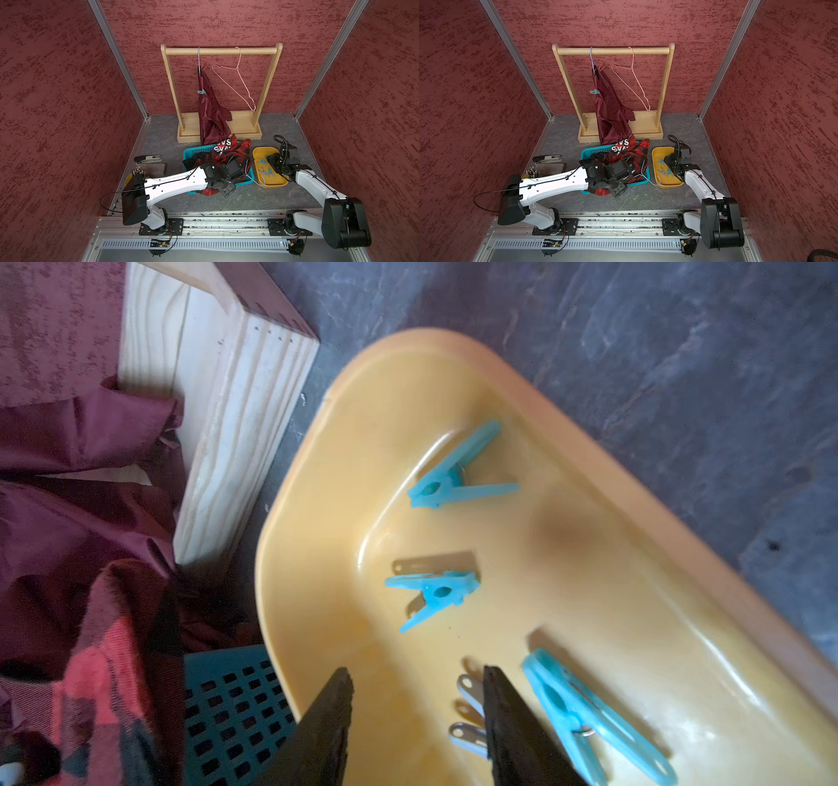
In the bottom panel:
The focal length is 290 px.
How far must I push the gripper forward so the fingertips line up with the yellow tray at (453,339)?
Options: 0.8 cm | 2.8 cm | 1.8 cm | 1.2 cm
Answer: 2.8 cm
